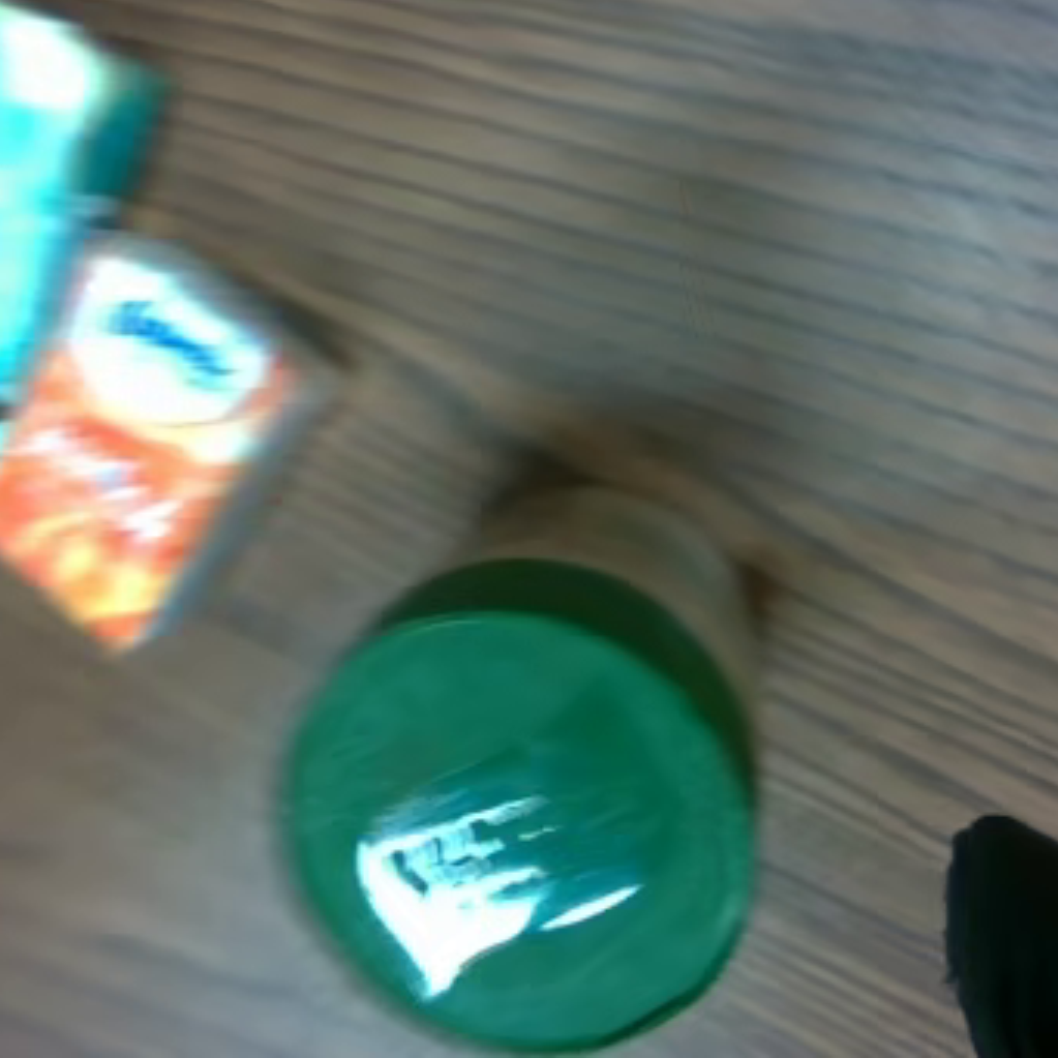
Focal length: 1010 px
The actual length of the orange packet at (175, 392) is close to 7.6 cm.
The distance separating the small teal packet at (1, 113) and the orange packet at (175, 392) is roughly 6.3 cm.
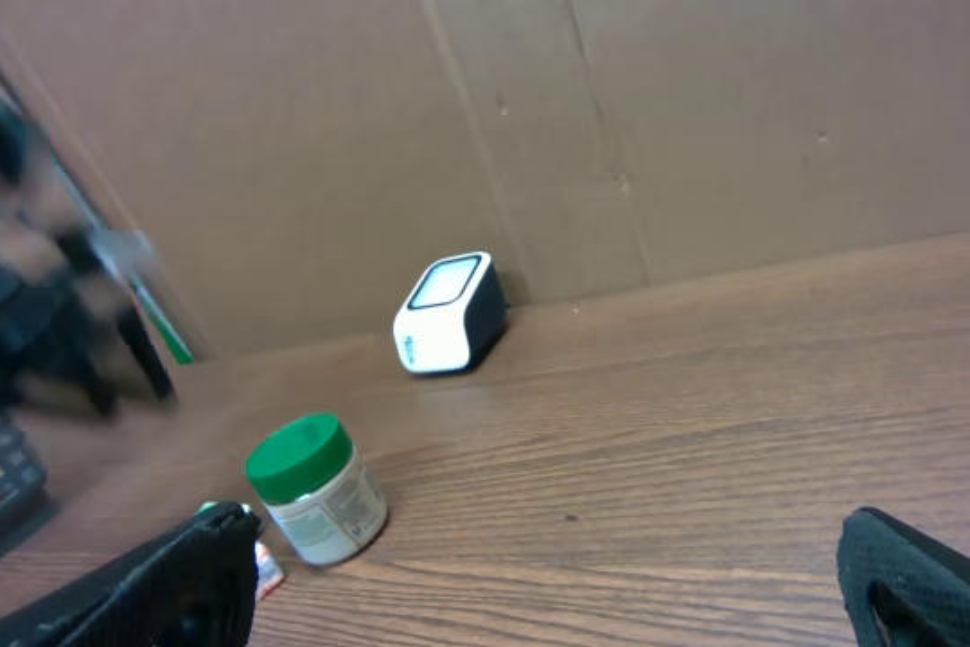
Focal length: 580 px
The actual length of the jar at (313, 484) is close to 10.0 cm.
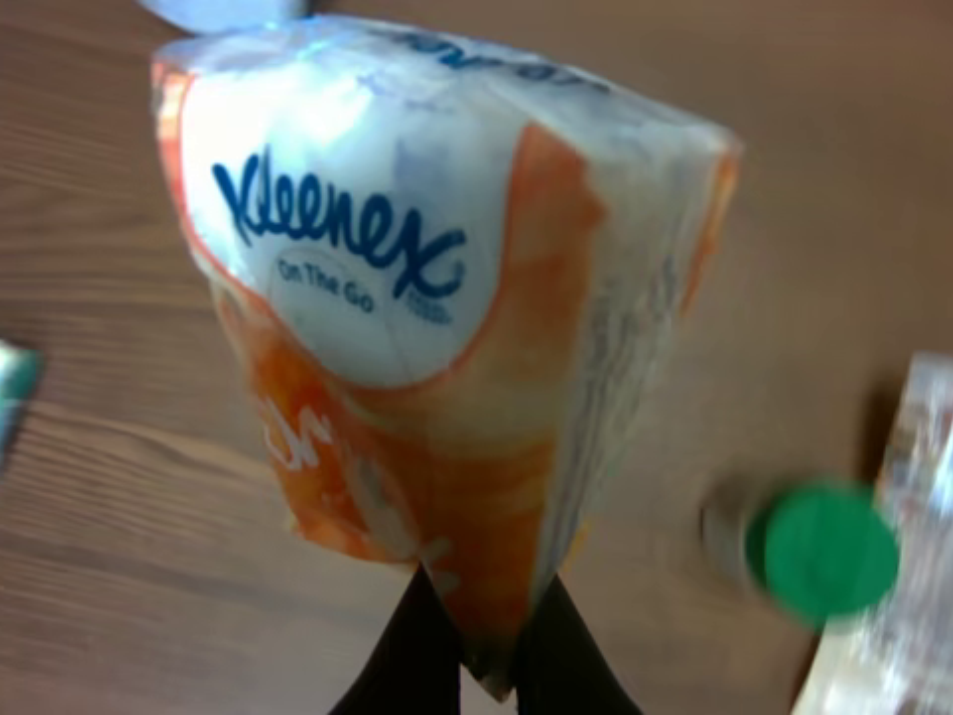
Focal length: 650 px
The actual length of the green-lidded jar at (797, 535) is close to 10.3 cm.
